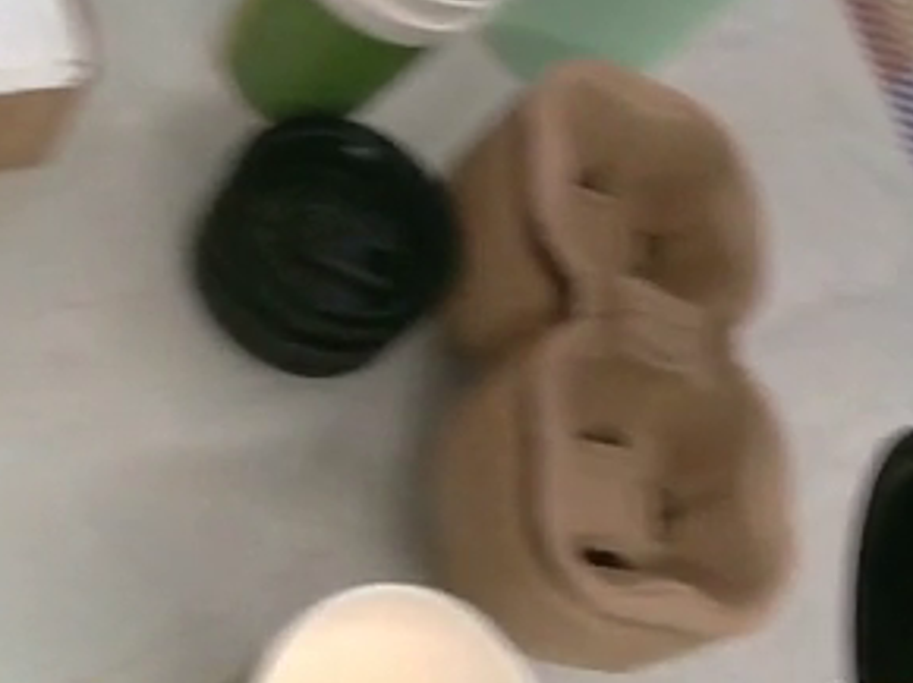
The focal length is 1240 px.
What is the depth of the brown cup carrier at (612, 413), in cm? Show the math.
True size ≈ 22.1 cm
Edge pixels: (612, 67), (612, 668)
Size in the image = 668 − 67 = 601 px
Distance = focal length × true size ÷ size in the image = 1240 × 22.1 ÷ 601 = 45.6 cm
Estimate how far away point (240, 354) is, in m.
0.46
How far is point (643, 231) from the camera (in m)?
0.51
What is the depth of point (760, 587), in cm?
41.0
